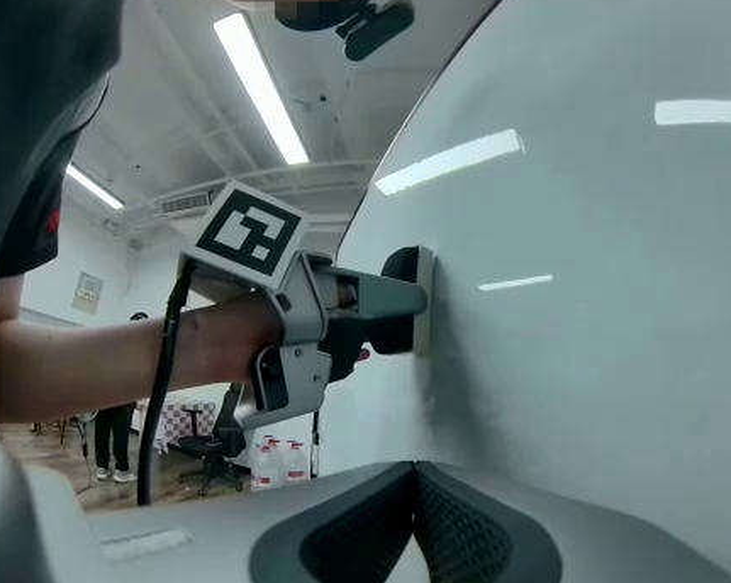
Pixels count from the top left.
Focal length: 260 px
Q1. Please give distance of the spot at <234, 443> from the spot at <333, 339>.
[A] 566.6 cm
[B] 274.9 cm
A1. [B]

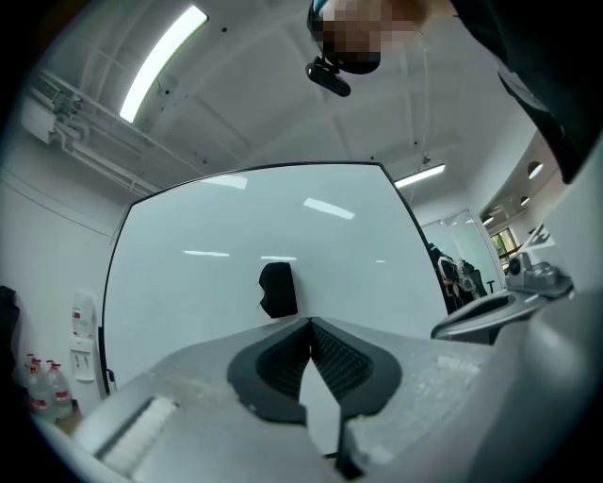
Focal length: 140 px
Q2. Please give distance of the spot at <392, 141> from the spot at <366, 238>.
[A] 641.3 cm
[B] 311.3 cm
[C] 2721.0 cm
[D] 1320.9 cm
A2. [B]

